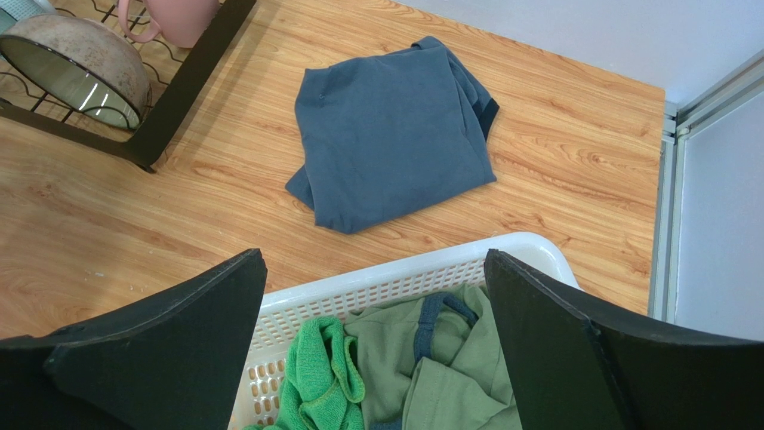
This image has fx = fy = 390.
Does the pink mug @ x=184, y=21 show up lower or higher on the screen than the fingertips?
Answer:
Higher.
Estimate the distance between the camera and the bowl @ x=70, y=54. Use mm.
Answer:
336 millimetres.
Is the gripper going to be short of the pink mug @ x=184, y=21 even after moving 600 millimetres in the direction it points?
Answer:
No.
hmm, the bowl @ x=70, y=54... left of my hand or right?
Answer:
Left.
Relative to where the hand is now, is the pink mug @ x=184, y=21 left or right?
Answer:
Left.
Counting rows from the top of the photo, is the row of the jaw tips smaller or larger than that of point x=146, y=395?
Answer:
Smaller.
